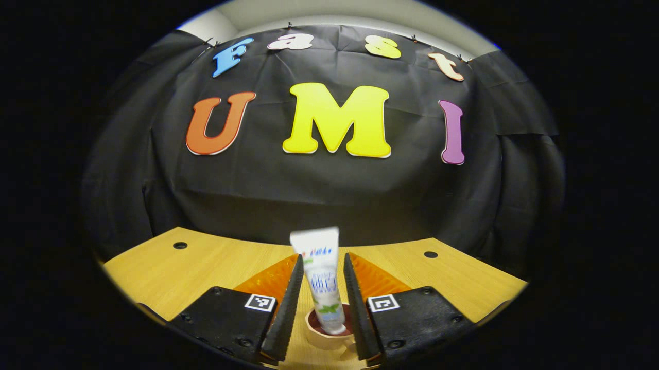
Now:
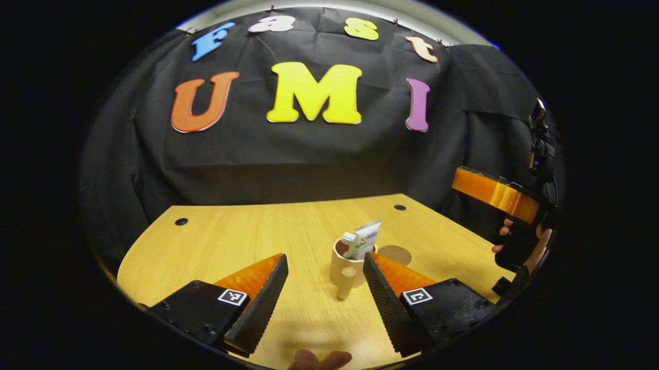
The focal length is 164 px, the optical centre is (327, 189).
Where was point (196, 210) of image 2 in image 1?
[200, 237]
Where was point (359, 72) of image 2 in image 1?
[386, 94]
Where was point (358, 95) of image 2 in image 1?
[386, 122]
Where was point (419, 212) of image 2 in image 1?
[451, 258]
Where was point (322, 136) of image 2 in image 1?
[344, 173]
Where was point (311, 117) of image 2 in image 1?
[332, 148]
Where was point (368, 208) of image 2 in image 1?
[394, 258]
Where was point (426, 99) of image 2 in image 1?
[460, 125]
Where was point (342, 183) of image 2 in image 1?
[366, 227]
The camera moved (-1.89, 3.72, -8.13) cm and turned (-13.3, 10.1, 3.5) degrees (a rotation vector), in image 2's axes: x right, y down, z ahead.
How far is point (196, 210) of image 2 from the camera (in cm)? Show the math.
In image 1: (200, 237)
Lens distortion: too large to triangulate
Estimated depth ~ 41.7 cm
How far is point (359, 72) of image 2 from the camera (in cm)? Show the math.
In image 1: (386, 94)
Lens distortion: too large to triangulate
Estimated depth ~ 46.5 cm
